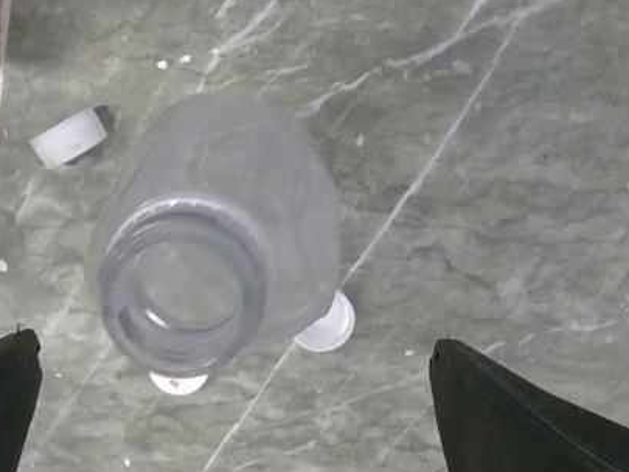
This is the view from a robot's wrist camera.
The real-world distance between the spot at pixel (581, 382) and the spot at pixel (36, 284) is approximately 27.5 centimetres.
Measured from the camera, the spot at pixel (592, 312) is 34.1 centimetres away.
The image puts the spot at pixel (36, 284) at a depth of 31.1 centimetres.
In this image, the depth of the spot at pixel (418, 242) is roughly 32.4 centimetres.
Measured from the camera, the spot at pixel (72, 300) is 31.5 centimetres away.
